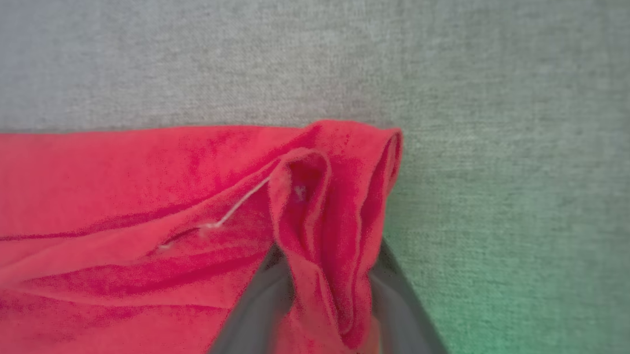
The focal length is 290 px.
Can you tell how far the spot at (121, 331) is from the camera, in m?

It's roughly 0.114 m from the lens.

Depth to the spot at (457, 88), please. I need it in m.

0.089 m from the camera.

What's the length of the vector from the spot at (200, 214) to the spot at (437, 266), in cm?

Around 8.2 cm, point to point.

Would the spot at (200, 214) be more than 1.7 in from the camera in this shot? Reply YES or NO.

YES

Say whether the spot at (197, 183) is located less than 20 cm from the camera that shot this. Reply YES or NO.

YES

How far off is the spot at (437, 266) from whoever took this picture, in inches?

3.4 in, roughly.

